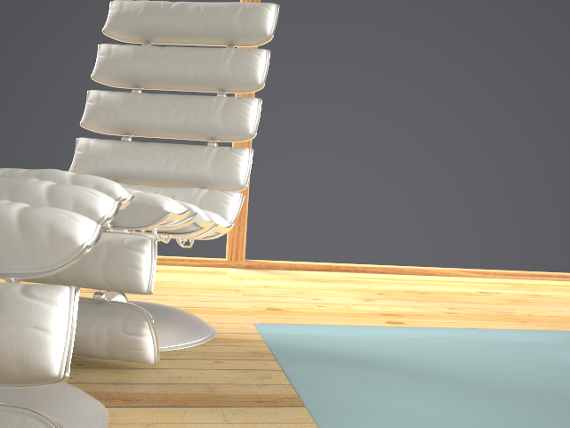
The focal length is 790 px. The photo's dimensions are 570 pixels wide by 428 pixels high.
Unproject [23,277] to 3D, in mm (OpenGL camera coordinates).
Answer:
(-353, -86, -1079)

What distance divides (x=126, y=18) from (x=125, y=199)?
128 centimetres

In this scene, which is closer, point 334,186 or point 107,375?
point 107,375

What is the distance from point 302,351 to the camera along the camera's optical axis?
79.6 inches

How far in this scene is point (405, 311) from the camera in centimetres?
271

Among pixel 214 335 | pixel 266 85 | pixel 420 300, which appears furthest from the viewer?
pixel 266 85

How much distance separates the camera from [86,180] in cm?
141

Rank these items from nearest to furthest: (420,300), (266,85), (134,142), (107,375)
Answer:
(107,375) < (134,142) < (420,300) < (266,85)

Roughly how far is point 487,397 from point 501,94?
237cm

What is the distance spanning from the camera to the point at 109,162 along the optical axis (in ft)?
7.72

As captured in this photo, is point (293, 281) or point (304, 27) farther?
point (304, 27)

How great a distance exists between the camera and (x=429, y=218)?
148 inches

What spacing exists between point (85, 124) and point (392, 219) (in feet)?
5.64

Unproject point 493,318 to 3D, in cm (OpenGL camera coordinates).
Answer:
(71, -36, -267)

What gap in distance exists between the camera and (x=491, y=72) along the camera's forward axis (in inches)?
148

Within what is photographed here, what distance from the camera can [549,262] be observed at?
387 centimetres

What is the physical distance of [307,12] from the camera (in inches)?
141

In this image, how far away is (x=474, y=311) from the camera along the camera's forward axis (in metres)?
2.79

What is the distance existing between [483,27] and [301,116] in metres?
0.97

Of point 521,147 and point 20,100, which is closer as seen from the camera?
point 20,100

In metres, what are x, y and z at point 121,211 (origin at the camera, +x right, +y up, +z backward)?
(-0.37, 0.01, -1.79)

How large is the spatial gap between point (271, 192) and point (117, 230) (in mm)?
1600

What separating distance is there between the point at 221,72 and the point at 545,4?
2096mm
